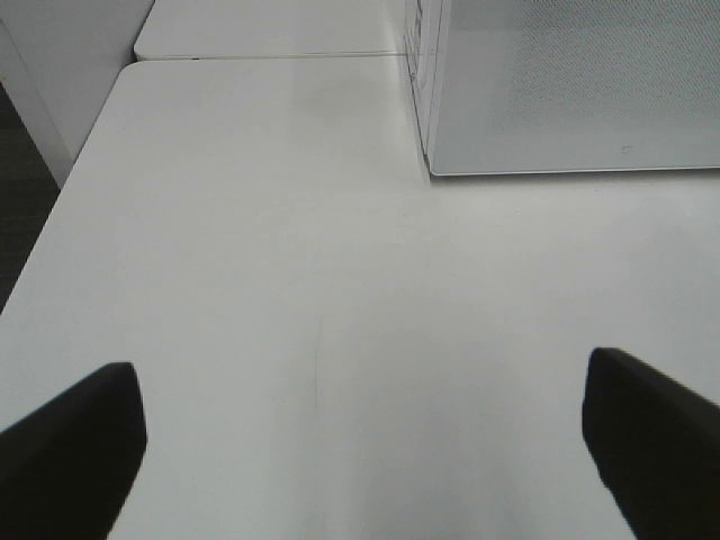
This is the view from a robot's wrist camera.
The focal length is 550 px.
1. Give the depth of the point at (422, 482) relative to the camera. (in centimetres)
roughly 35.6 centimetres
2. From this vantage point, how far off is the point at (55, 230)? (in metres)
roughly 0.505 metres
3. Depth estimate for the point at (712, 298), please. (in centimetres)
roughly 45.2 centimetres
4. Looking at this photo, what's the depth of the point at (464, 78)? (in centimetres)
roughly 44.9 centimetres
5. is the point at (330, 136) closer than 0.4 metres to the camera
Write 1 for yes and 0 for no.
0
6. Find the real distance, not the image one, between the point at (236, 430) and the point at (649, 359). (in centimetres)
roughly 30.3 centimetres
